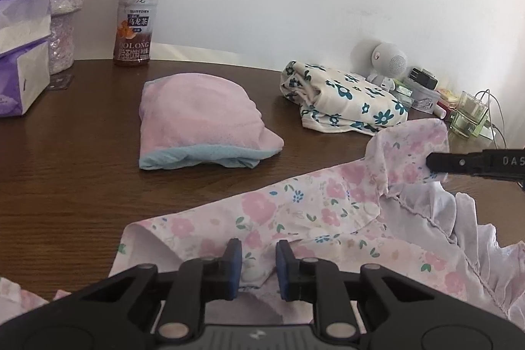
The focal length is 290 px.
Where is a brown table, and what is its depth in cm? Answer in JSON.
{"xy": [47, 190], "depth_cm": 16.9}
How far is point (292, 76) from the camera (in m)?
0.39
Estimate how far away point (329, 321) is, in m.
0.06
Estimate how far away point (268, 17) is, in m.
0.48
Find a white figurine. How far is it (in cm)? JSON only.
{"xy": [389, 59], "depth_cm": 53.5}
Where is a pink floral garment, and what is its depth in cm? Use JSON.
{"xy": [297, 209], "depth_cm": 19.8}
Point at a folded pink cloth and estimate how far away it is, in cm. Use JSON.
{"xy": [201, 124], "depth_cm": 23.1}
